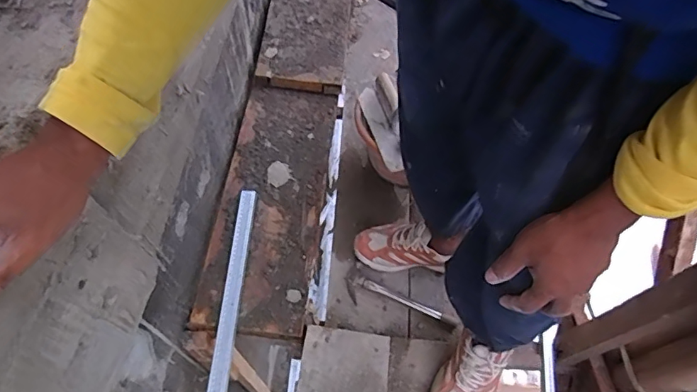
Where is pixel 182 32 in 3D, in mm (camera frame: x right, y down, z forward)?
(-131, -129, 385)

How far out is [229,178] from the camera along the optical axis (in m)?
1.268

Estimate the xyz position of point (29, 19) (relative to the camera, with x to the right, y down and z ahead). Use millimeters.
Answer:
(-374, -207, 571)

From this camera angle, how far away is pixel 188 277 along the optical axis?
1.112m

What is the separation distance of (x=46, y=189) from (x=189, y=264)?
0.776 m

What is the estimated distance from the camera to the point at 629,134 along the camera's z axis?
454 millimetres

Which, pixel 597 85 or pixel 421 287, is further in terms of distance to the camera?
pixel 421 287

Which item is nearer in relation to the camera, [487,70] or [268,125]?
[487,70]

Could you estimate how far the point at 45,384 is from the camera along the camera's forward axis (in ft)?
1.809

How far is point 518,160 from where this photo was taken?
526 mm

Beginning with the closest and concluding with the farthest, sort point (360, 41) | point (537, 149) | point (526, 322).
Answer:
point (537, 149) < point (526, 322) < point (360, 41)

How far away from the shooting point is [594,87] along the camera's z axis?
449mm

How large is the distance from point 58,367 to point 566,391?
115.9 cm

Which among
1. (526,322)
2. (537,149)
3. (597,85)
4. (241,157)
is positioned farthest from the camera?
(241,157)

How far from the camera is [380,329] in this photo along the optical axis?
43.97 inches

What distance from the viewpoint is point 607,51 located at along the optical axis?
42.9 cm

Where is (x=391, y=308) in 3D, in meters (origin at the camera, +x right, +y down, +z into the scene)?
(0.101, 0.263, 1.140)

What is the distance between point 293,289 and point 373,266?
0.199 meters

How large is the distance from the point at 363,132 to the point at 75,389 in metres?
0.771

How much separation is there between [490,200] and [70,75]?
43.9 centimetres

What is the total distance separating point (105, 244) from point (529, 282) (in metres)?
0.539

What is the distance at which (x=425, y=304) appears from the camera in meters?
1.144

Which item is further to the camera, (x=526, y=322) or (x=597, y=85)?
(x=526, y=322)
